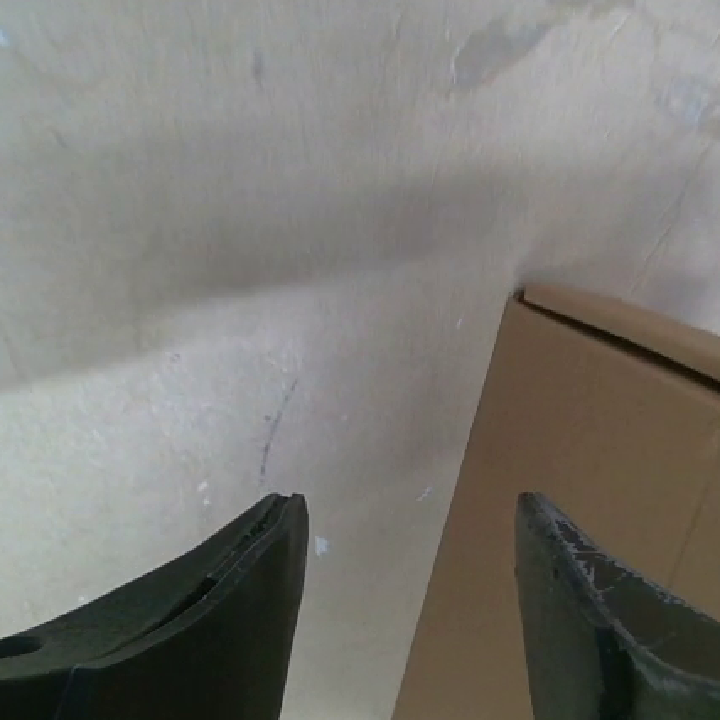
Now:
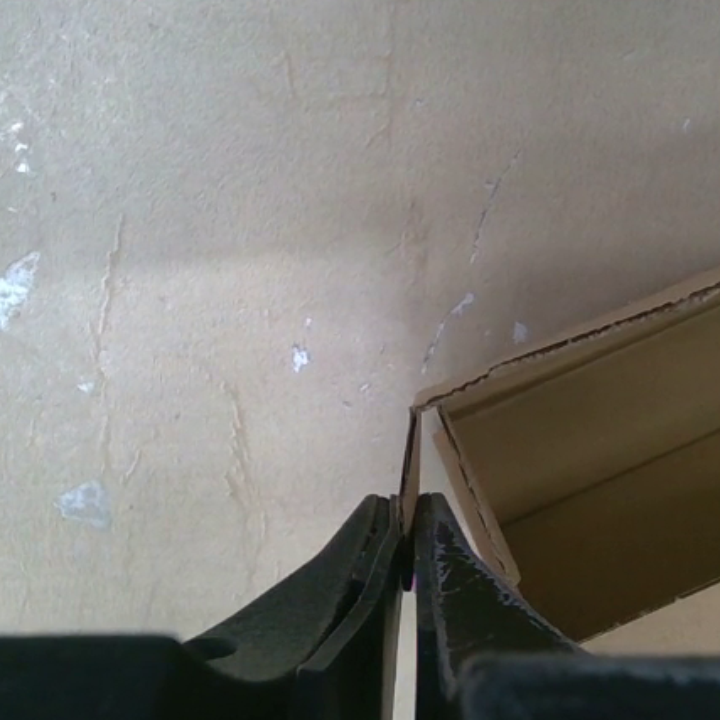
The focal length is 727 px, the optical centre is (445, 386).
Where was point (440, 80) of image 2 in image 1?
[199, 331]
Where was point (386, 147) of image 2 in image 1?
[147, 409]
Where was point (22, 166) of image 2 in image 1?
out of view
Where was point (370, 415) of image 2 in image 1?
hidden
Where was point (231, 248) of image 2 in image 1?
out of view
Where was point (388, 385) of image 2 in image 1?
hidden
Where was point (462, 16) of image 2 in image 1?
[214, 265]
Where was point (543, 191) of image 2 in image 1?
[327, 413]
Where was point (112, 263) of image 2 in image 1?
out of view
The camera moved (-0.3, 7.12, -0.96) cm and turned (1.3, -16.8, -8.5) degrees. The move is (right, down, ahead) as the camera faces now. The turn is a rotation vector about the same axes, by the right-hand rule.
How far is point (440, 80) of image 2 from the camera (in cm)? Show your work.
In image 1: (199, 331)
Lens distortion: small
With the camera's turn undone = (199, 331) rotated by (-1.3, 16.8, 8.5) degrees = (429, 331)
Disparity in y = 331 - 80 = 251 px
Pixels from centre = 331 - 386 = -55 px
Depth = (focal length * move down - pixels from centre * move ahead) / disparity = (727 * 7.12 - (-55) * (-0.96)) / 251 = (5176.24 - 52.8) / 251 = 5123.44 / 251 = 20.4 cm
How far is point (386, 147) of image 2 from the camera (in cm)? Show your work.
In image 1: (147, 409)
Lens distortion: small
With the camera's turn undone = (147, 409) rotated by (-1.3, 16.8, 8.5) degrees = (373, 397)
Disparity in y = 397 - 147 = 250 px
Pixels from centre = 397 - 386 = 11 px
Depth = (focal length * move down - pixels from centre * move ahead) / disparity = (727 * 7.12 - 11 * (-0.96)) / 250 = (5176.24 - (-10.56)) / 250 = 5186.8 / 250 = 20.7 cm
